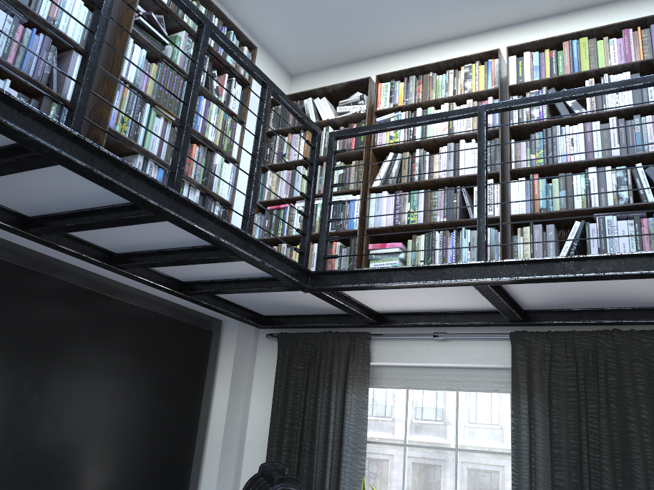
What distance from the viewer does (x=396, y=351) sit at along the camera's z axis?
13.1ft

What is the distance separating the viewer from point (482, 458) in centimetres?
369

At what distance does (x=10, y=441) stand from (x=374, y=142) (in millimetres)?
2725

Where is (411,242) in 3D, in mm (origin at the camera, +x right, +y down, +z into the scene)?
(517, -19, 3884)

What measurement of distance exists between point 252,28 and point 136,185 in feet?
8.93

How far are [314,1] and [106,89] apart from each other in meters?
1.80

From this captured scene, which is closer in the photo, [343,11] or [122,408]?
[122,408]

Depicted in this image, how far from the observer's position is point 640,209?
3360mm

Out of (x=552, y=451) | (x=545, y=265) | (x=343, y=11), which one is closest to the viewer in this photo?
(x=545, y=265)

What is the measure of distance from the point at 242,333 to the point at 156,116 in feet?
5.41

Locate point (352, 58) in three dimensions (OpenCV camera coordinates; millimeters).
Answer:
(197, -1448, 4863)

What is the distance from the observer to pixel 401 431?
3961 millimetres

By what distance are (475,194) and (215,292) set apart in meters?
1.63

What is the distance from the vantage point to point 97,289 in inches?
134

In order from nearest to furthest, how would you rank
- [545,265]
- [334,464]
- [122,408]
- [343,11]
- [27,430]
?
[545,265] → [27,430] → [122,408] → [334,464] → [343,11]

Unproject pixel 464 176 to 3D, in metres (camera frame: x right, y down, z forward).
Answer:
(0.83, -0.41, 3.82)

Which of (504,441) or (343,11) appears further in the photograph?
(343,11)

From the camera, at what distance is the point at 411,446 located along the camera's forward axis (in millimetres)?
3882

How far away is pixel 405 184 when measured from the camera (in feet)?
13.1

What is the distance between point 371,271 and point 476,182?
1.12 metres

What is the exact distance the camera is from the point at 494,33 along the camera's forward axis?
4393 millimetres

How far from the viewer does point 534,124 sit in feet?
12.3

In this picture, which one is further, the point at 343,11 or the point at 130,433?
the point at 343,11
